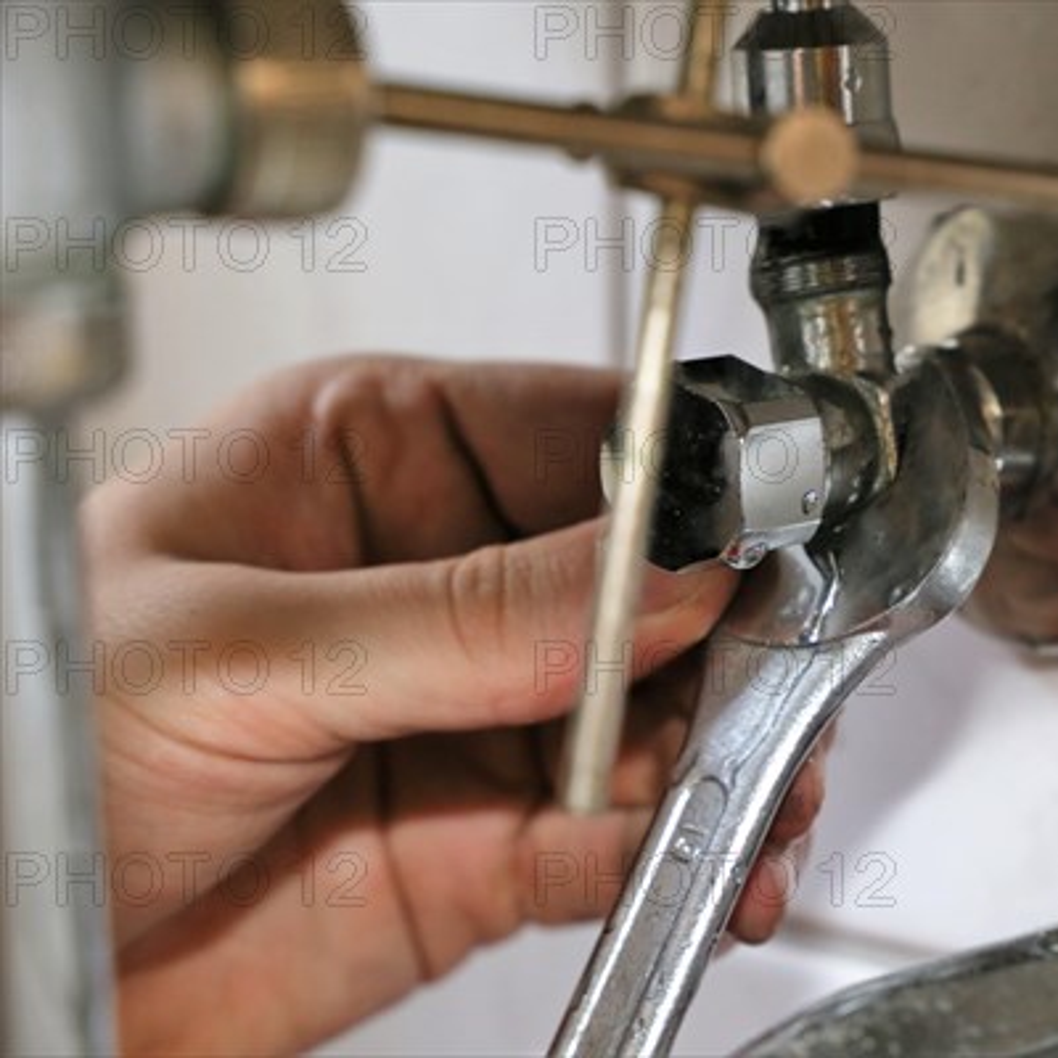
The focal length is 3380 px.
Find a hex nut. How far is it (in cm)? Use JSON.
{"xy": [736, 466], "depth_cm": 41.9}
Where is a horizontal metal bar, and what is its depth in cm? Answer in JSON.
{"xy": [1003, 181], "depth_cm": 37.0}
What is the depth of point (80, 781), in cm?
34.0
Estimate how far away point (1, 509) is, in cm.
34.0
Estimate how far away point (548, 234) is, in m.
0.58
